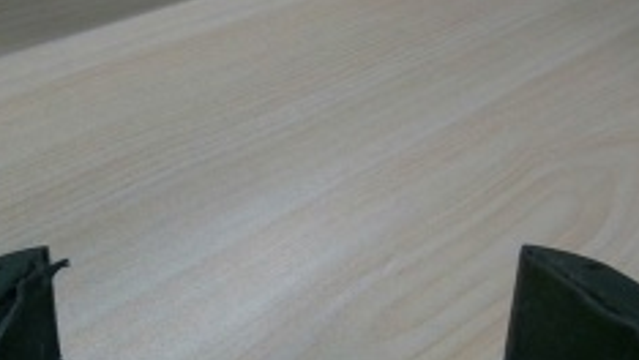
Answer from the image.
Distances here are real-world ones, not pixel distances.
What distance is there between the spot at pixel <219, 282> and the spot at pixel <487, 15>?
Around 231 mm.
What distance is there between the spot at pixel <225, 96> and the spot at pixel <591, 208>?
Around 148 mm.
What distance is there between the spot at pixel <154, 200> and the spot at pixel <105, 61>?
Around 64 mm.
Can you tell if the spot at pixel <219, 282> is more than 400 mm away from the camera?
Nope
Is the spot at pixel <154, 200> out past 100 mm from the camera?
Yep
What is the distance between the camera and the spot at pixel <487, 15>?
Roughly 329 mm from the viewpoint.
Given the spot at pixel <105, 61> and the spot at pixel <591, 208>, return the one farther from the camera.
The more distant is the spot at pixel <591, 208>.
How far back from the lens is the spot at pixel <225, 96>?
Somewhere near 215 mm.
